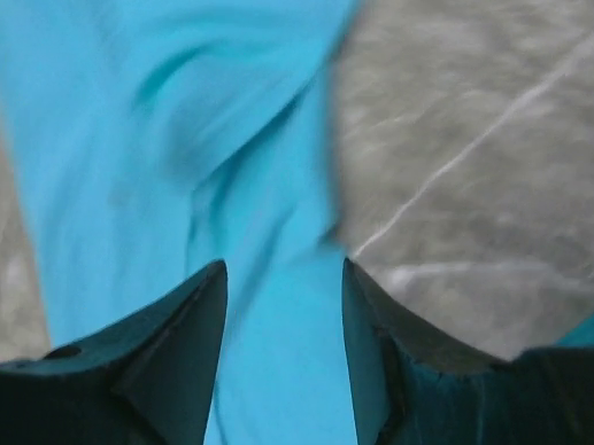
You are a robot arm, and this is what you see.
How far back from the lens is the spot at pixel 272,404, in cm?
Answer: 28.6cm
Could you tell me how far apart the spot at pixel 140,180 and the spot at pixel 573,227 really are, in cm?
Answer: 24.6cm
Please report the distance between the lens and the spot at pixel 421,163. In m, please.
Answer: 0.247m
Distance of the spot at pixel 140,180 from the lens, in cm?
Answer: 27.1cm
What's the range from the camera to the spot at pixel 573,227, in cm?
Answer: 23.9cm
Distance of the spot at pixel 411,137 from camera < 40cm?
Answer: yes
